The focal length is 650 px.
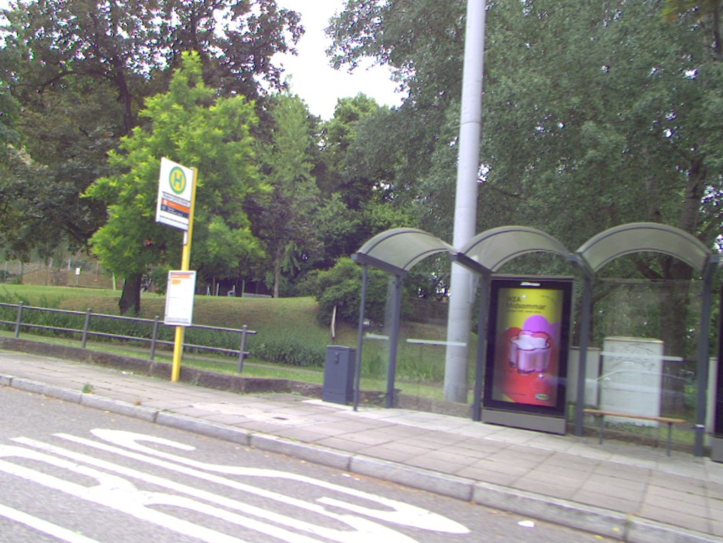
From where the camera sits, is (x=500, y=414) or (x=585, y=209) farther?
(x=585, y=209)

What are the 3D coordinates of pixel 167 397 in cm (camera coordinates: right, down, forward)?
(-267, 166, 867)

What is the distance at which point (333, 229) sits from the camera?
5108 cm

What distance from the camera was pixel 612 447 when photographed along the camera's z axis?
9011 mm

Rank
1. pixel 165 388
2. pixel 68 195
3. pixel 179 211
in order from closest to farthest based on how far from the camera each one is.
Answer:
pixel 165 388 < pixel 179 211 < pixel 68 195

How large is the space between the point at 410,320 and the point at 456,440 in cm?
2736

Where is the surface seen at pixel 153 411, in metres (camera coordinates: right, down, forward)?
(-2.44, 1.58, 7.36)

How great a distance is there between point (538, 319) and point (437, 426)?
2.22m

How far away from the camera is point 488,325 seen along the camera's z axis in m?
10.2

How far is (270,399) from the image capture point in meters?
9.83

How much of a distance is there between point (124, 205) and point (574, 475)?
442 inches

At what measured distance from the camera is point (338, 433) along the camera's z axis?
7.30 metres

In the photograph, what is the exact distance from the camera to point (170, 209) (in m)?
10.4

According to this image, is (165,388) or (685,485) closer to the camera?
(685,485)

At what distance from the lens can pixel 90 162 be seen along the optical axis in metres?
24.2

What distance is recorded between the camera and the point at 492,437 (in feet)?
28.5

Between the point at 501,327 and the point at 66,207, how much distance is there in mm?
17570

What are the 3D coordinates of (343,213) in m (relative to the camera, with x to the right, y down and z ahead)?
(-1.53, -4.38, 52.35)

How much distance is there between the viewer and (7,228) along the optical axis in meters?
27.6

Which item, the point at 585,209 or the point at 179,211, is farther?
the point at 585,209

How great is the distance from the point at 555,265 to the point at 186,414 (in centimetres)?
1415

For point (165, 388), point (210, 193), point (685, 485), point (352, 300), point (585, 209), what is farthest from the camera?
point (352, 300)

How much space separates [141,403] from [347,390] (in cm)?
381
